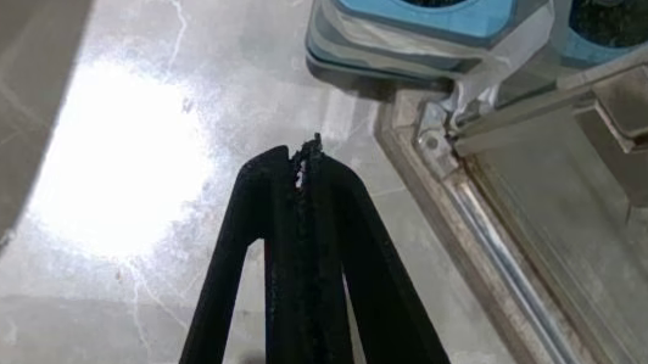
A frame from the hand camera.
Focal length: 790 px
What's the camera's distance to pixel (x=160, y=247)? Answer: around 57.8 cm
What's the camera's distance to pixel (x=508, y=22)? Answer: around 45.0 cm
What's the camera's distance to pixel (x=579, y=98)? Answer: around 37.0 cm
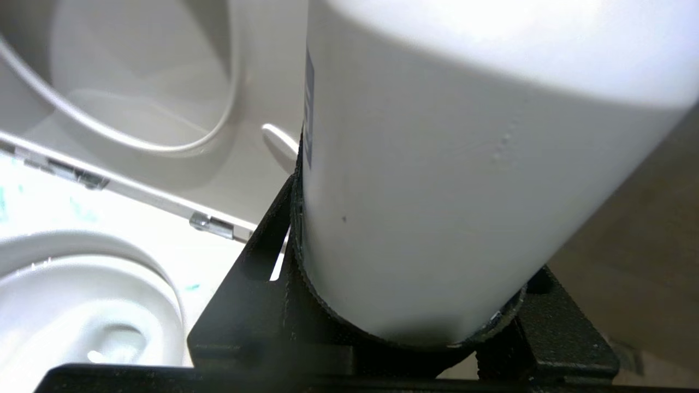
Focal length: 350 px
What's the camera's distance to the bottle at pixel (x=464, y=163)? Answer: around 4.5 cm
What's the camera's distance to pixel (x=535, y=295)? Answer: around 8.2 cm
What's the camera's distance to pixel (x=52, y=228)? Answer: around 40.8 cm
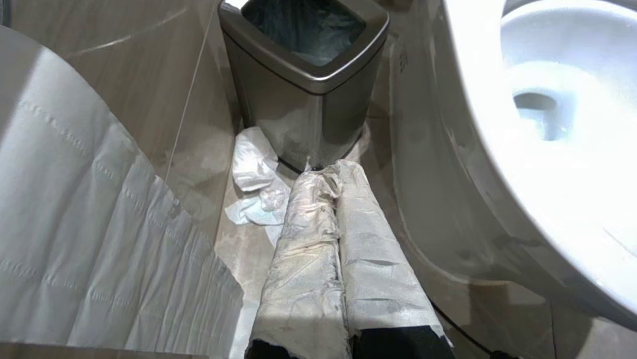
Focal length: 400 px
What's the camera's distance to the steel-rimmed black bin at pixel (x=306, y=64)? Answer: around 54.9 cm
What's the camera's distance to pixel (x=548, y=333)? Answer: around 71.5 cm
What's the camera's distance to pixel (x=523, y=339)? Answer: around 70.8 cm
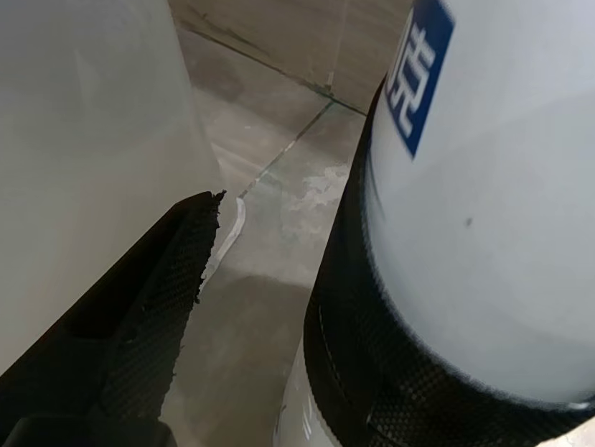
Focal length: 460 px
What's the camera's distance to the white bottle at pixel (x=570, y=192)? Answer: around 4.6 cm
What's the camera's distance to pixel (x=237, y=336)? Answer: around 24.6 cm
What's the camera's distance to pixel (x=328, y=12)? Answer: around 35.6 cm
